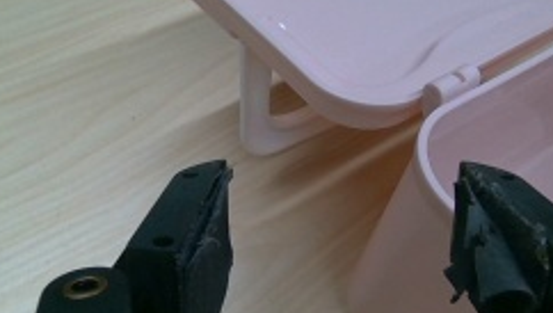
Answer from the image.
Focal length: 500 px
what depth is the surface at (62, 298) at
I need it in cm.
around 6.9 cm
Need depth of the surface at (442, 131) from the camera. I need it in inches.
around 6.5 in
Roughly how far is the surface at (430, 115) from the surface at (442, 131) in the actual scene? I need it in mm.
around 13 mm
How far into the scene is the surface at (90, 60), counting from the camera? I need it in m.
around 0.328 m
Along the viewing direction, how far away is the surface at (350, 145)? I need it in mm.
around 309 mm
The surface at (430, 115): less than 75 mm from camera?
no
